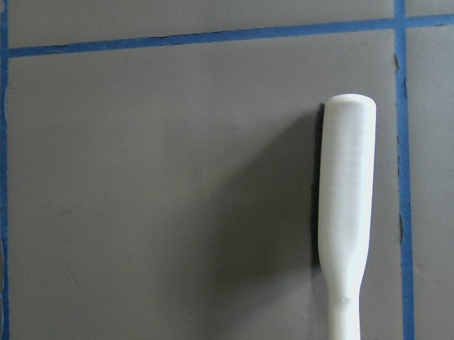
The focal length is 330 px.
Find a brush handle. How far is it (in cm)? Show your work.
Pixel: (349, 116)
Edges: (319, 215), (370, 218)
Apparent size = √((370 − 319)² + (218 − 215)²) = 51 px
Real size ≈ 3.9 cm
Depth = focal length × real size ÷ apparent size = 330 × 3.9 ÷ 51 = 25.2 cm
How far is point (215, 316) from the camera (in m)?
0.321
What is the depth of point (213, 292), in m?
0.322
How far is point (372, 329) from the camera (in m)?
0.303
